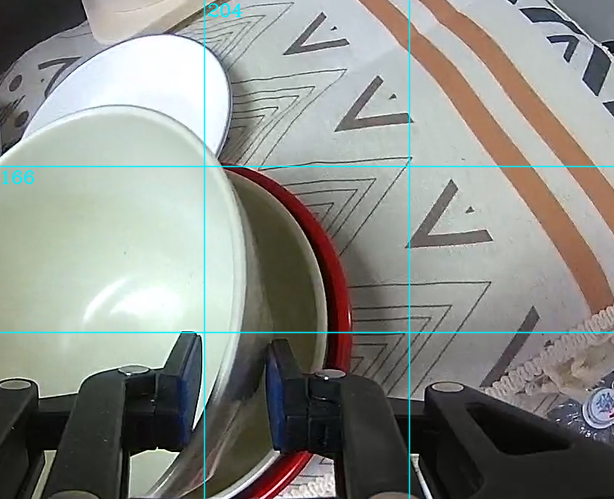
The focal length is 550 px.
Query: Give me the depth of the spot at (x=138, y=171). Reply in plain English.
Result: From the viewpoint of this photo, the spot at (x=138, y=171) is 6.8 inches away.
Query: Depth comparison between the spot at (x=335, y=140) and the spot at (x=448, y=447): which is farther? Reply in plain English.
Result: When the spot at (x=335, y=140) and the spot at (x=448, y=447) are compared by camera distance, the farther is the spot at (x=335, y=140).
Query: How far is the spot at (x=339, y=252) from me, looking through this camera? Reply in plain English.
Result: By my estimate, the spot at (x=339, y=252) is 11.5 inches from the camera.
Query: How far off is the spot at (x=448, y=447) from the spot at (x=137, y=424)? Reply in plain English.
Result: As the crow flies, the spot at (x=137, y=424) to the spot at (x=448, y=447) is 2.2 inches.
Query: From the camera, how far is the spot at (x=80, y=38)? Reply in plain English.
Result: From where the picture was taken, the spot at (x=80, y=38) is about 16.9 inches away.
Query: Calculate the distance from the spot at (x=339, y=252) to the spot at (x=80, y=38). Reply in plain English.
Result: The distance separating the spot at (x=339, y=252) and the spot at (x=80, y=38) is roughly 12.6 inches.
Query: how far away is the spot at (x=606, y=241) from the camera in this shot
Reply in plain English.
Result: The camera's distance to the spot at (x=606, y=241) comes out to 10.1 inches.
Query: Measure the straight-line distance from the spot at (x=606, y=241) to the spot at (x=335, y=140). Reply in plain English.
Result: A string stretched from the spot at (x=606, y=241) to the spot at (x=335, y=140) would measure 6.5 inches.
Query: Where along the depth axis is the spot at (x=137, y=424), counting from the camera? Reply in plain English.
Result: From the viewpoint of this photo, the spot at (x=137, y=424) is 3.7 inches away.
